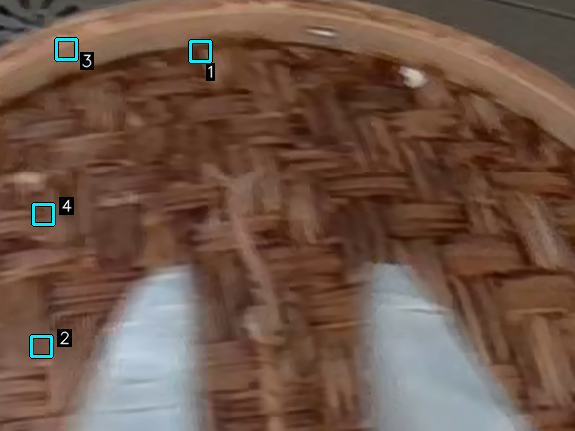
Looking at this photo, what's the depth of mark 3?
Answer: 10.2 in
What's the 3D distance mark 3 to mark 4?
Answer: 2.4 in
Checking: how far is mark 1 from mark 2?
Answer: 4.5 in
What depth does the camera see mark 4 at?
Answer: 9.0 in
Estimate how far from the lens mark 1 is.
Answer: 10.8 in
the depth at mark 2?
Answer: 8.0 in
